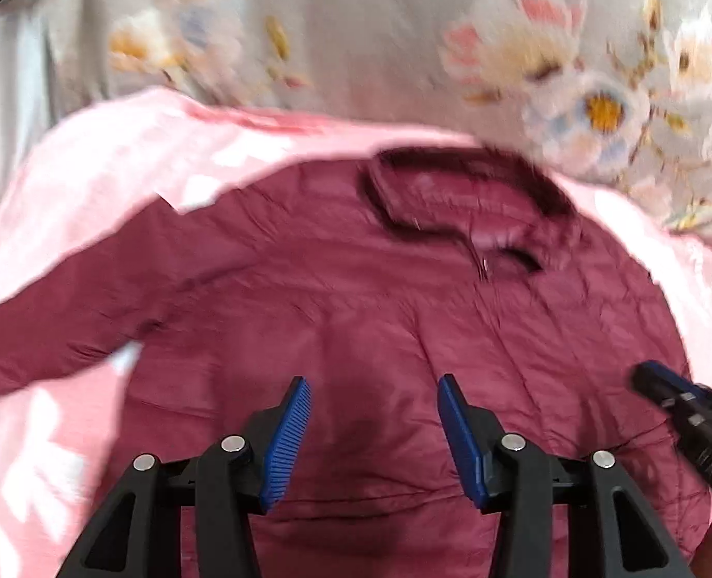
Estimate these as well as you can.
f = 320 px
Find the maroon quilted jacket and give the pixel. [373, 294]
Judging from the image, how far is point [187, 53] from point [598, 75]? Approximately 0.59 m
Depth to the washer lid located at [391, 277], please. Not in view
Distance of point [431, 439] from the lens? Approximately 0.16 m
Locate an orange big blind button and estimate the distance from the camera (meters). Not found
